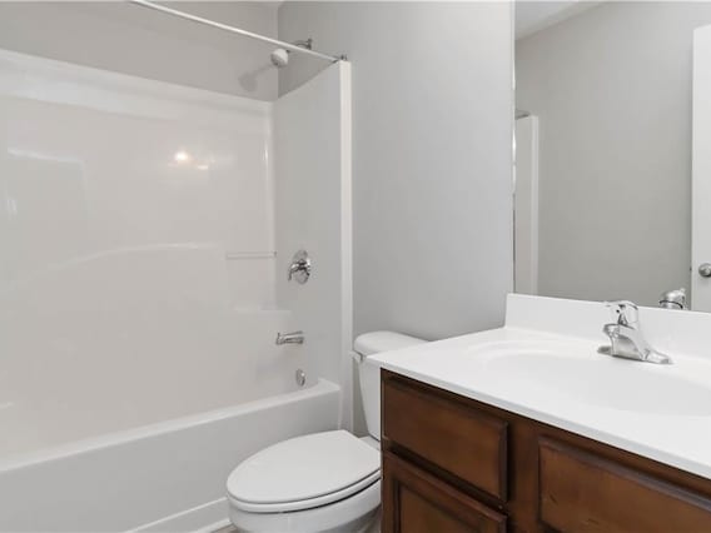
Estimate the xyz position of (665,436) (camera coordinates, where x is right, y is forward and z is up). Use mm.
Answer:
(411, 576, -225)

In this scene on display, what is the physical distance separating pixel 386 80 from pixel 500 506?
4.93 ft

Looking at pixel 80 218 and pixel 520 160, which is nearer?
pixel 520 160

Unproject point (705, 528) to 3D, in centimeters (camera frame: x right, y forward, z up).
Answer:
(41, 51, -31)

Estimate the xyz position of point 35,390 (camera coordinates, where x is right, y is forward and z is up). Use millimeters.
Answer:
(-1373, 1878, -534)

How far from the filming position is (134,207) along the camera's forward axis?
212 cm

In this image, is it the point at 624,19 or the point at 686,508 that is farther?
the point at 624,19

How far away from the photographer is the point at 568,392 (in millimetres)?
942

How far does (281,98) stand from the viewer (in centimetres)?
245

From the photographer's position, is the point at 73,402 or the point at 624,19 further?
the point at 73,402

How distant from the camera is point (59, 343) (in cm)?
194

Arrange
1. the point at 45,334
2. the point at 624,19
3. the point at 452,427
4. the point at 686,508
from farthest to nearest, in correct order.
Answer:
the point at 45,334, the point at 624,19, the point at 452,427, the point at 686,508

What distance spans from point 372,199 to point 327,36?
910 millimetres

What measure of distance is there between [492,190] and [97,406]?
194 centimetres

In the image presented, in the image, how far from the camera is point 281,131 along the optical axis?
95.4 inches

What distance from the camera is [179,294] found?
2228mm

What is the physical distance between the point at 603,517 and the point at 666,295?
601mm

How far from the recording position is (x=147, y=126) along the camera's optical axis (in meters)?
2.15

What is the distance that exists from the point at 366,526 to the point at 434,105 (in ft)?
4.43

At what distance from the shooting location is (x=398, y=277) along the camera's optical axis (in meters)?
1.70

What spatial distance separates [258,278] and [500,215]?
5.04 feet

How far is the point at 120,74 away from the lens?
6.79 ft

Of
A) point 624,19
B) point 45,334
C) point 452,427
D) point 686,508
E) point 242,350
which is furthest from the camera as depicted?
point 242,350
